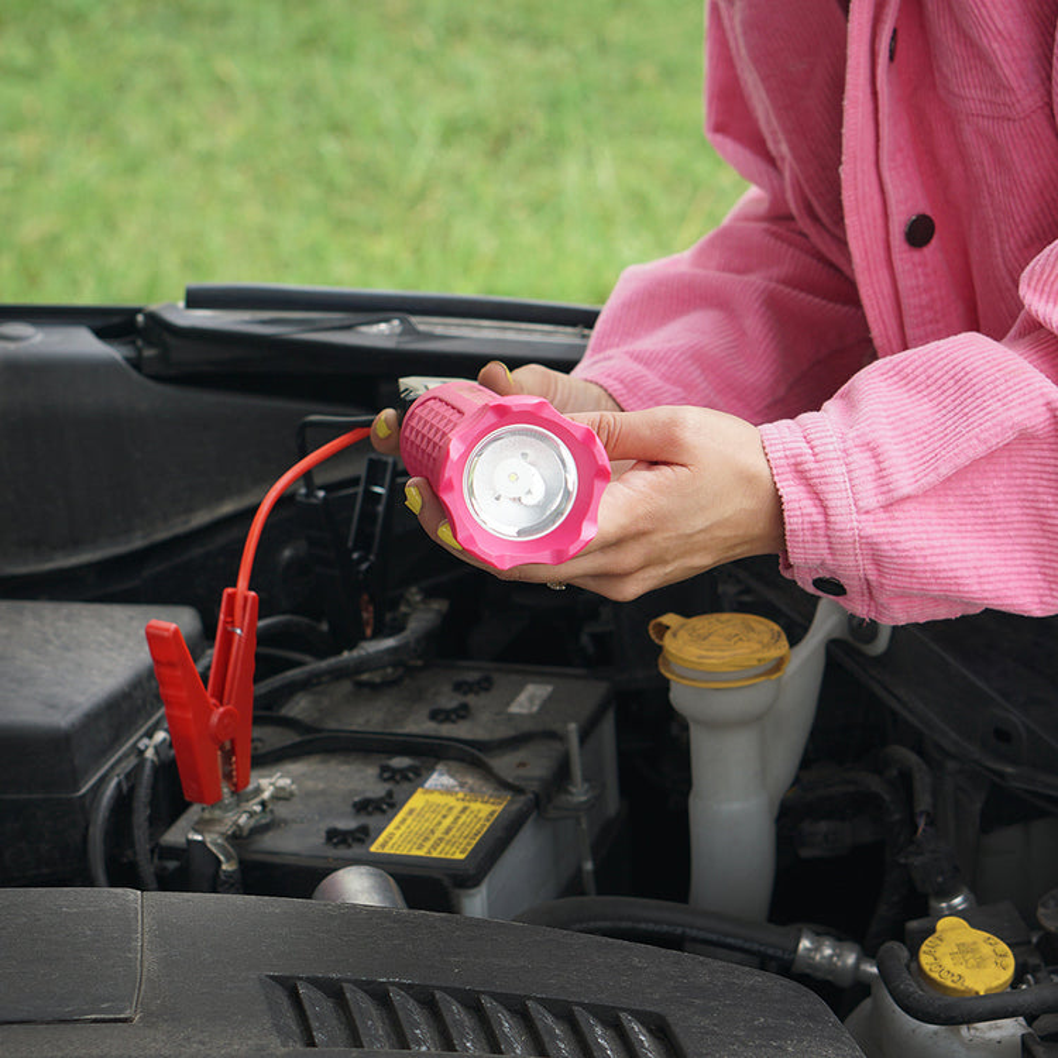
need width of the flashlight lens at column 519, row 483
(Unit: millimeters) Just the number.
53
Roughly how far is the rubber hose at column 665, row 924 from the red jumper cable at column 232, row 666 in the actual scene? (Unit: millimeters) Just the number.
287
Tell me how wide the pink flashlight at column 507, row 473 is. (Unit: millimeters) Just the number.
76
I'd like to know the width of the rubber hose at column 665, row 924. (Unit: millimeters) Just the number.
21
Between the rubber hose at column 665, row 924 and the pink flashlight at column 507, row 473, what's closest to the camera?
pink flashlight
